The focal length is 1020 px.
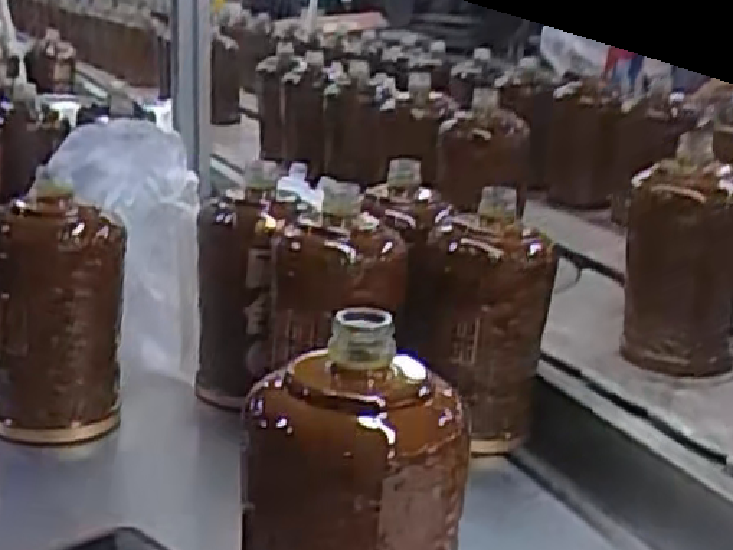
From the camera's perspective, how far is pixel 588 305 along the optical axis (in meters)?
1.080

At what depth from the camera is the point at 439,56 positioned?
2.061 meters

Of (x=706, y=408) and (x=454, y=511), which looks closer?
(x=454, y=511)

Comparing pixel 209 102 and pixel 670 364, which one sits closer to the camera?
pixel 670 364

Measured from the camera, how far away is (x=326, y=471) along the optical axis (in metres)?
0.386

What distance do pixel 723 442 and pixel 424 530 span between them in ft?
1.197

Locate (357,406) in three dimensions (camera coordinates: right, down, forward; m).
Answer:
(-0.003, 0.051, 0.397)

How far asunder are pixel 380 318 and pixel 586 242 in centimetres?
111.4

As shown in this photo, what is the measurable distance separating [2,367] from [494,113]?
0.647 metres

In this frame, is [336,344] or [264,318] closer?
[336,344]

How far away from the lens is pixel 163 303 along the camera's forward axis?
768 millimetres

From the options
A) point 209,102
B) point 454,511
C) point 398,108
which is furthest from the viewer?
point 209,102

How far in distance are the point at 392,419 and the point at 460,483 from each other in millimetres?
38

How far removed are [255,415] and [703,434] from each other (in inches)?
15.91

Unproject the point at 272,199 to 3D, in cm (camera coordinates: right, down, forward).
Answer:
(-7.2, -5.8, 79.1)

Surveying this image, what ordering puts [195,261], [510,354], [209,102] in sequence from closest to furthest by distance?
[510,354] < [195,261] < [209,102]

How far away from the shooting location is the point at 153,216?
809mm

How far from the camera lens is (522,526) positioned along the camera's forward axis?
618mm

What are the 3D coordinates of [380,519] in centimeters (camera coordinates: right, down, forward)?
(0.5, 9.2, 38.6)

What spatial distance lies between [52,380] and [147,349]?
0.347 feet

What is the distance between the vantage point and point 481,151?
105.8 centimetres

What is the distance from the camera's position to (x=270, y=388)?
0.437m

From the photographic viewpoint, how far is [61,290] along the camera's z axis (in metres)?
0.663
